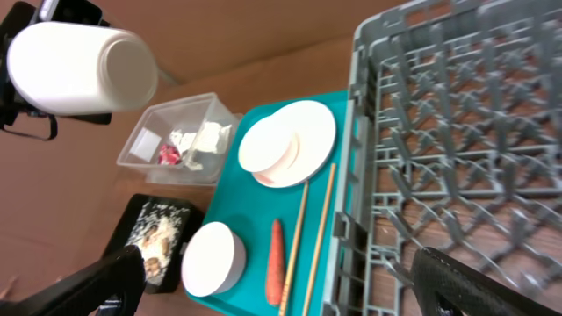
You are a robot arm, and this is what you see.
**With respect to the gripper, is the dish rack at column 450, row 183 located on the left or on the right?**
right

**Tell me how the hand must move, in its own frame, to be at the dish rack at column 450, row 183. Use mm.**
right 190 millimeters, then down 87 millimeters, then forward 204 millimeters

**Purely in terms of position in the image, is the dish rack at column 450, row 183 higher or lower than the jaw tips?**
higher

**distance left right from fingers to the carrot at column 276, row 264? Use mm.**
left 5 millimeters

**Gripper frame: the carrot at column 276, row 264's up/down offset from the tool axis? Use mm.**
down 250 millimeters

